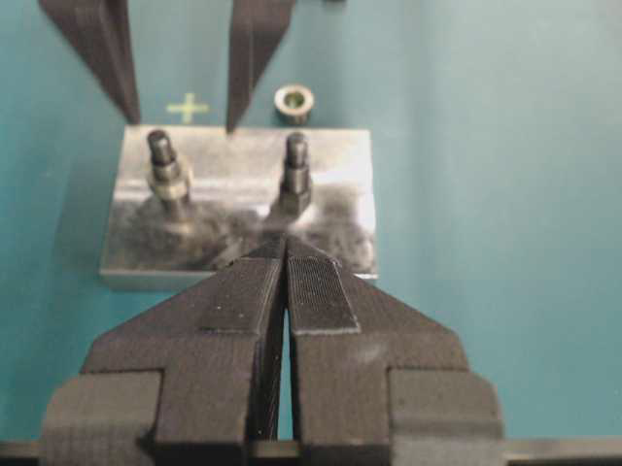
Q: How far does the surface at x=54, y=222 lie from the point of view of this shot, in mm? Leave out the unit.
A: 362
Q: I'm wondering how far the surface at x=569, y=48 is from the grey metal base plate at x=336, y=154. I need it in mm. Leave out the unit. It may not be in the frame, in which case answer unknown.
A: 200
